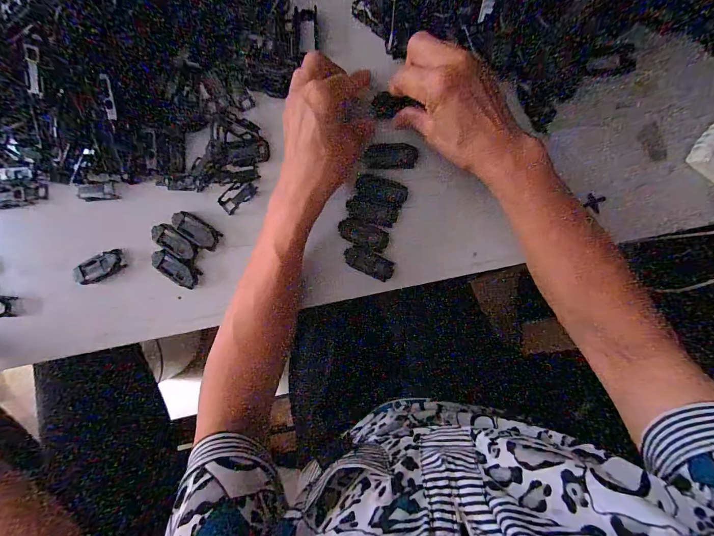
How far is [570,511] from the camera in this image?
0.20 metres

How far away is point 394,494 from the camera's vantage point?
8.79 inches

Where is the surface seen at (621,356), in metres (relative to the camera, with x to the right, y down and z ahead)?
(0.228, 0.077, 0.277)

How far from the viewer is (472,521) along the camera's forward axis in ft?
0.68

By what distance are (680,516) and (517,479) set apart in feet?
0.28

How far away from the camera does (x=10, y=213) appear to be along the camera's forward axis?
337 mm

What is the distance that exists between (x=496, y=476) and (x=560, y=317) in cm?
16.2

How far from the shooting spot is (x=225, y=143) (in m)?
0.32

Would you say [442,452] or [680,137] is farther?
[680,137]

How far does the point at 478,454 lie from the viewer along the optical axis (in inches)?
9.72

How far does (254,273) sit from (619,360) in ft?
1.06

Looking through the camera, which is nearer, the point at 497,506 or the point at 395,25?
the point at 497,506

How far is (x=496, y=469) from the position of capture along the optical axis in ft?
0.76

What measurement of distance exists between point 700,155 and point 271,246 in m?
0.40

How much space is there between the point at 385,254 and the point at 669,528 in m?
0.25

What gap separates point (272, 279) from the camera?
0.27m

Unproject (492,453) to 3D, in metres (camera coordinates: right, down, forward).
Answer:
(0.102, 0.139, 0.241)

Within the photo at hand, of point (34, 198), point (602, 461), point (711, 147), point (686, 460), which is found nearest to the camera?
point (686, 460)

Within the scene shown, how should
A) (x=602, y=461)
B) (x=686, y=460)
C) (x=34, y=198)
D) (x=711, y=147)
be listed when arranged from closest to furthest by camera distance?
1. (x=686, y=460)
2. (x=602, y=461)
3. (x=711, y=147)
4. (x=34, y=198)

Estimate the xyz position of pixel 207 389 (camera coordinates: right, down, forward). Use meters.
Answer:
(-0.126, 0.103, 0.271)

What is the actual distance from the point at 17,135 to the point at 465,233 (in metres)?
0.46

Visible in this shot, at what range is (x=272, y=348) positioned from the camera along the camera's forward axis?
0.28 m

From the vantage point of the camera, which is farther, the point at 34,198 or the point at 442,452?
the point at 34,198
